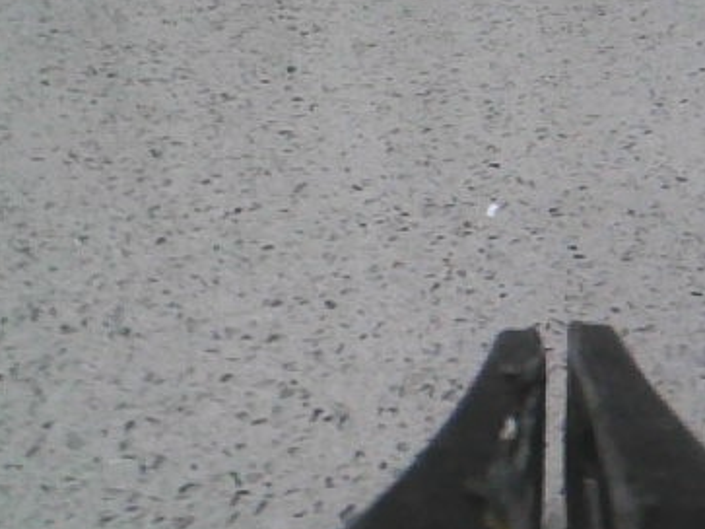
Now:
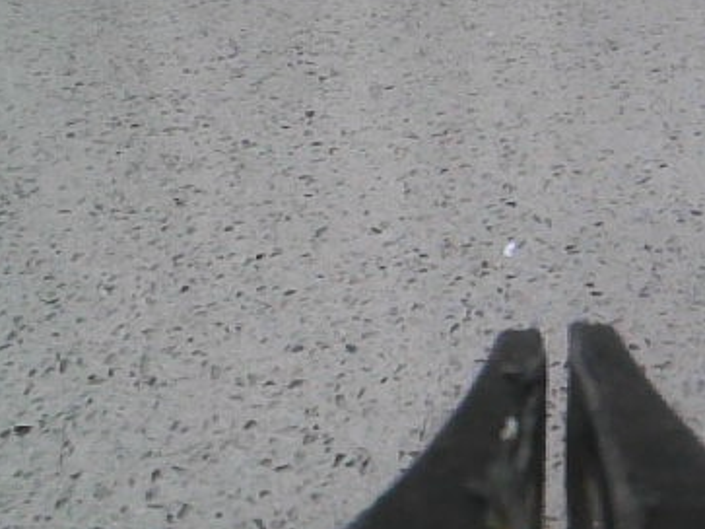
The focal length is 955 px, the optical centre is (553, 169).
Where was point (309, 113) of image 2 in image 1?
[290, 68]
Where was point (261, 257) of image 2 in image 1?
[239, 211]
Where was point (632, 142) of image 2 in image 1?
[618, 108]
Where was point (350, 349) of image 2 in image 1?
[329, 305]
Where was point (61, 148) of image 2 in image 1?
[34, 95]
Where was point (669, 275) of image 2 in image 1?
[652, 240]
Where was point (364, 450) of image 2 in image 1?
[342, 405]
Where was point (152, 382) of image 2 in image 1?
[126, 333]
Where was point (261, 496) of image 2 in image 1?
[237, 449]
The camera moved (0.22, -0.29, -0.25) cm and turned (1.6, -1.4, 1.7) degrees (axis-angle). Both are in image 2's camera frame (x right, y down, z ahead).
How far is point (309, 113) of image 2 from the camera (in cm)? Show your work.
Same point in image 1: (290, 68)
Lens distortion: small
Without the rotation = (290, 68) rotated by (-1.6, 1.4, -1.7) degrees = (313, 103)
Shift in y = 103 - 113 = -10 px
Pixels from centre = 103 - 169 = -66 px
Depth = (focal length * move down - pixels from centre * move ahead) / shift = (955 * (-0.29) - (-66) * (-0.25)) / (-10) = (-276.95 - 16.5) / (-10) = -293.45 / (-10) = 29.3 cm
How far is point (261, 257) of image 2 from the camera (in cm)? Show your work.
Same point in image 1: (239, 211)
Lens distortion: small
Without the rotation = (239, 211) rotated by (-1.6, 1.4, -1.7) degrees = (266, 246)
Shift in y = 246 - 257 = -11 px
Pixels from centre = 246 - 169 = 77 px
Depth = (focal length * move down - pixels from centre * move ahead) / shift = (955 * (-0.29) - 77 * (-0.25)) / (-11) = (-276.95 - (-19.25)) / (-11) = -257.7 / (-11) = 23.4 cm
